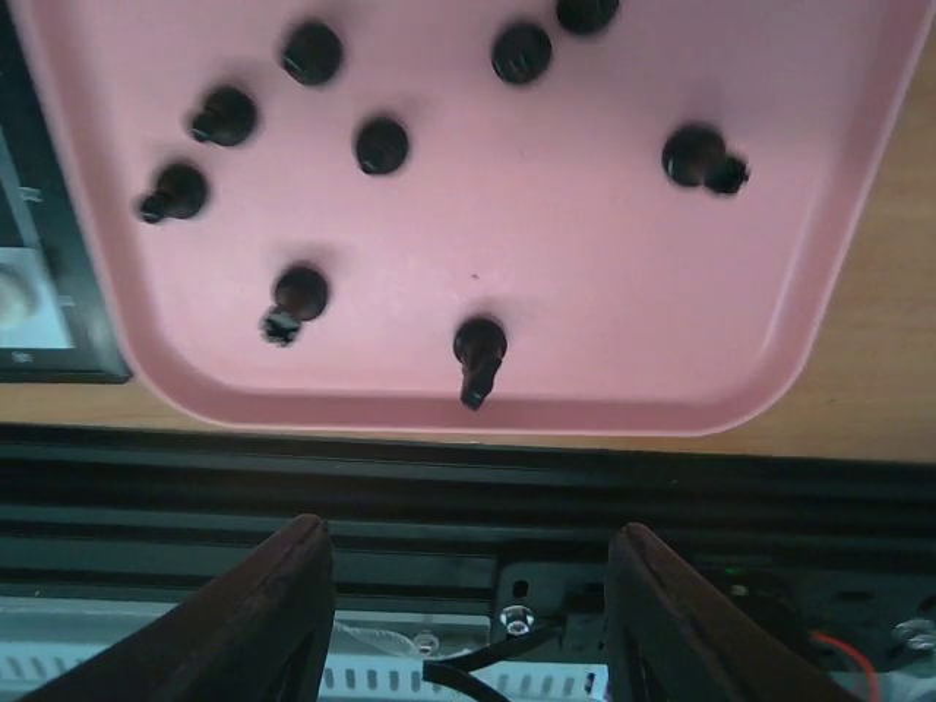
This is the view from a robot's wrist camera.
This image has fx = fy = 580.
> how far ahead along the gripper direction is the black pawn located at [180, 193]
9.2 centimeters.
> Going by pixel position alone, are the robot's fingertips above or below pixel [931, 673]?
Above.
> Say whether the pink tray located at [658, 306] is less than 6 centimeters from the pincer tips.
No.
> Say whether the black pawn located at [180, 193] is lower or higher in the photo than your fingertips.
Higher.
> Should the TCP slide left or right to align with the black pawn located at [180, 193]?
Left.
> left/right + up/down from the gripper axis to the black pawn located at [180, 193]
8.4 centimeters to the left / 4.2 centimeters up.
